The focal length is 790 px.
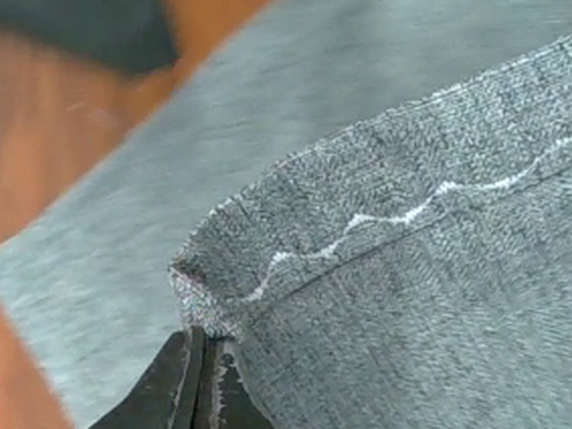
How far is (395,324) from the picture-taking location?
0.648 ft

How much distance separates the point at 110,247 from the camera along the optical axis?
24.3 centimetres

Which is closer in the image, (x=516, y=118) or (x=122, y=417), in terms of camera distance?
(x=122, y=417)

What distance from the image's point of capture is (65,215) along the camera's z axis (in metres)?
0.248

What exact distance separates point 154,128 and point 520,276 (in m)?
0.117

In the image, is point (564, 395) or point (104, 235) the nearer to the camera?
point (564, 395)

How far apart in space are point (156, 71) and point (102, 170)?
0.336ft

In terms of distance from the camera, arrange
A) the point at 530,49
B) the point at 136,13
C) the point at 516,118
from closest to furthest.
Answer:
the point at 136,13 → the point at 516,118 → the point at 530,49

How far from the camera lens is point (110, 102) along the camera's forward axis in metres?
0.252

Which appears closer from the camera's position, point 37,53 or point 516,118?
point 516,118

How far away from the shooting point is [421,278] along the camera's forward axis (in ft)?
0.643

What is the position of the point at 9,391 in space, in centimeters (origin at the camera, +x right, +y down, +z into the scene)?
(-9.2, 5.9, 25.7)

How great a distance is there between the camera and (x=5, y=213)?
26.1 centimetres

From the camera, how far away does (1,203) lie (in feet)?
0.858

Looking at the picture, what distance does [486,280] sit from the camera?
0.193 m

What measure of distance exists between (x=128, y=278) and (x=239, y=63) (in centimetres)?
7.4

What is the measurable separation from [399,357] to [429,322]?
11mm

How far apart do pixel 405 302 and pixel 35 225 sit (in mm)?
123

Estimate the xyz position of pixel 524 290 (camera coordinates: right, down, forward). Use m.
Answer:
(0.058, 0.018, 0.193)

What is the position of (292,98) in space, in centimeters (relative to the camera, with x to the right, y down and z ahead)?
(0.2, -3.4, 23.1)

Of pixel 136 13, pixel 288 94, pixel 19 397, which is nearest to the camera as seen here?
pixel 136 13

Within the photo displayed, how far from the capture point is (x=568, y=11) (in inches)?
8.14
